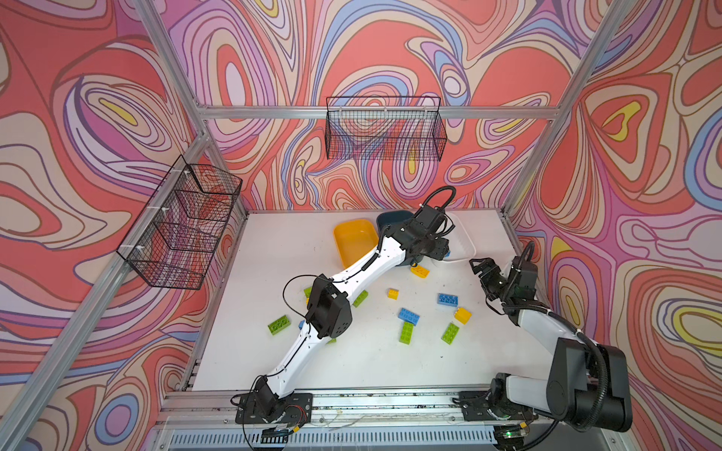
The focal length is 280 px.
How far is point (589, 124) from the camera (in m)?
0.830
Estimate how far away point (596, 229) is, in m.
0.798
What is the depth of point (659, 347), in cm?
62.6
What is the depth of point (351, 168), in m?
1.134
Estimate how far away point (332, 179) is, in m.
1.170
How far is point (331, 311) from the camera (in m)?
0.569
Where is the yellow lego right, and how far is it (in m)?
(462, 315), 0.909 m
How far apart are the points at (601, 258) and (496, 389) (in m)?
0.477
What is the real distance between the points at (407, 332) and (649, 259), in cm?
62.8
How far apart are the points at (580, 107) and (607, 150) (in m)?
0.203
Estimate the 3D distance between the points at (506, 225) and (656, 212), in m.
0.605
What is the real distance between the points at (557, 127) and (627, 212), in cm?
42.0
